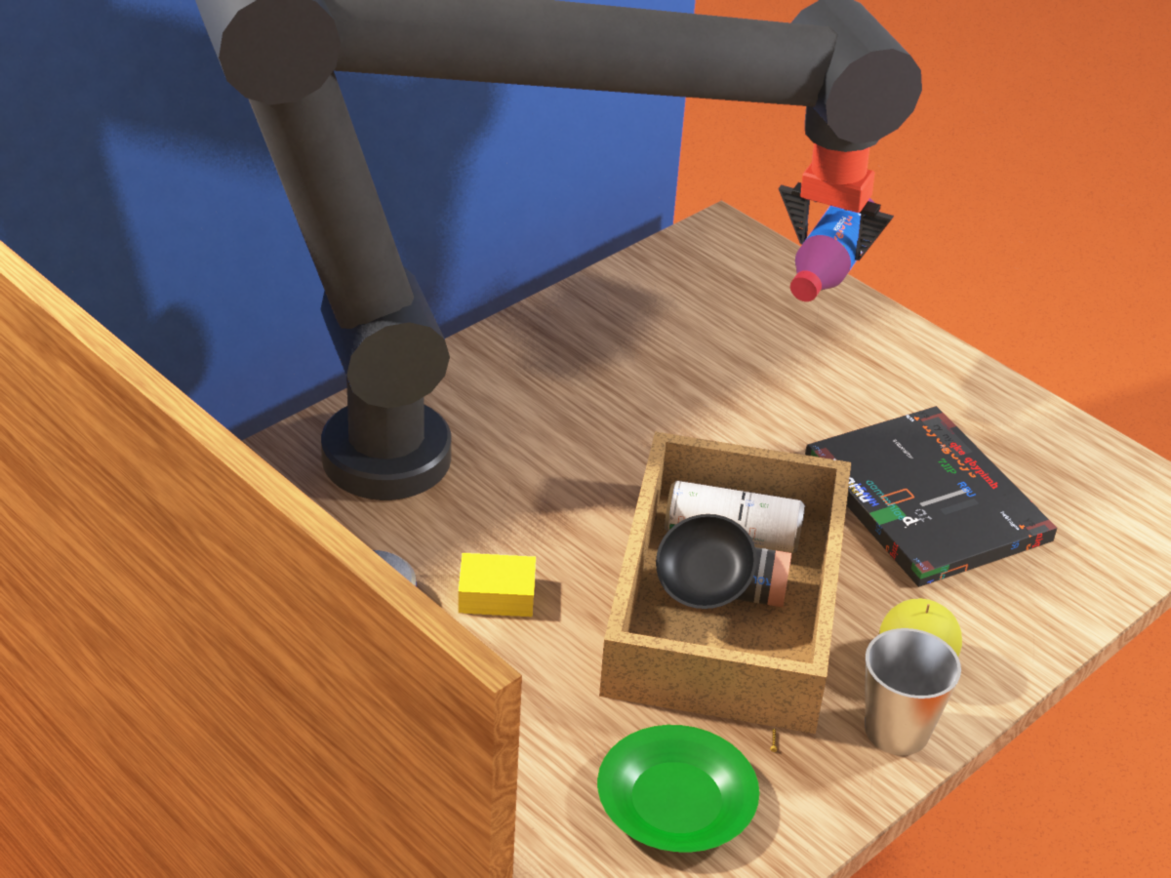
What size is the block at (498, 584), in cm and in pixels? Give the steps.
Real size ≈ 7.0 cm
Endpoints: (460, 583), (533, 586)
Apparent size = √((533 − 460)² + (586 − 583)²) = 73 px
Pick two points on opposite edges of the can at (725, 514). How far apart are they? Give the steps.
Real size ≈ 13.2 cm
Endpoints: (668, 505), (800, 527)
Apparent size = √((800 − 668)² + (527 − 505)²) = 134 px
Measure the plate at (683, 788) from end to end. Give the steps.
Real size ≈ 14.0 cm
Endpoints: (597, 788), (758, 788)
Apparent size = 758 − 597 = 161 px
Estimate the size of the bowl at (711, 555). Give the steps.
Real size ≈ 9.3 cm
Endpoints: (672, 595), (741, 526)
Apparent size = √((741 − 672)² + (595 − 526)²) = 98 px
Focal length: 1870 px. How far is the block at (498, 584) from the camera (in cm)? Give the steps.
Distance = focal length × real size ÷ apparent size = 1870 × 7.0 ÷ 73 = 179.3 cm
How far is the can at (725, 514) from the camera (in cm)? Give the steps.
Distance = focal length × real size ÷ apparent size = 1870 × 13.2 ÷ 134 = 184.2 cm
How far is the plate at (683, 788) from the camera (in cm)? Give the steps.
Distance = focal length × real size ÷ apparent size = 1870 × 14.0 ÷ 161 = 162.6 cm
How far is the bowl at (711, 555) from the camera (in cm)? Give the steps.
Distance = focal length × real size ÷ apparent size = 1870 × 9.3 ÷ 98 = 177.5 cm
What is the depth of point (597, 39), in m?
1.69
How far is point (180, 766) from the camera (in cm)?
144.4
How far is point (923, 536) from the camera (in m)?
1.89
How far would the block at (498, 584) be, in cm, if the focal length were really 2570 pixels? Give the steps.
Distance = focal length × real size ÷ apparent size = 2570 × 7.0 ÷ 73 = 246.4 cm
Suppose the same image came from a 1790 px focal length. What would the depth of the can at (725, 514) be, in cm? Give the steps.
Distance = focal length × real size ÷ apparent size = 1790 × 13.2 ÷ 134 = 176.3 cm
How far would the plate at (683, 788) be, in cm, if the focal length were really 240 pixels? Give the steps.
Distance = focal length × real size ÷ apparent size = 240 × 14.0 ÷ 161 = 20.9 cm
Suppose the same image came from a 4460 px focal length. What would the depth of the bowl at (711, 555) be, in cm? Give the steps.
Distance = focal length × real size ÷ apparent size = 4460 × 9.3 ÷ 98 = 423.2 cm
